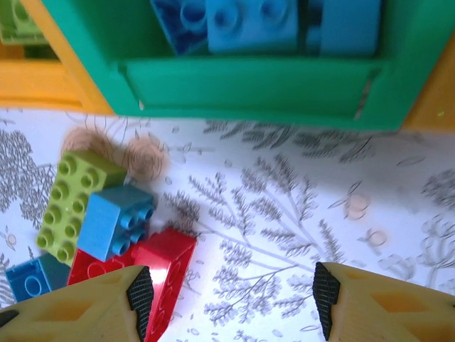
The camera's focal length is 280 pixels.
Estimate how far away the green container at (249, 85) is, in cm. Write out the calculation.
True size ~ 12.0 cm
Edge pixels: (84, 64), (434, 64)
Apparent size = 434 - 84 = 350 px
Depth = focal length * true size / apparent size = 280 * 12.0 / 350 = 9.6 cm
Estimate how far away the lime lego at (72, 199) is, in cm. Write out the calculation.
True size ~ 6.5 cm
Edge pixels: (41, 248), (101, 154)
Apparent size = sqrt((101 - 41)**2 + (248 - 154)**2) = 112 px
Depth = focal length * true size / apparent size = 280 * 6.5 / 112 = 16.2 cm
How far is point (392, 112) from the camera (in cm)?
9.6
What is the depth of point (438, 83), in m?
0.08
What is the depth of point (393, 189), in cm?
13.2
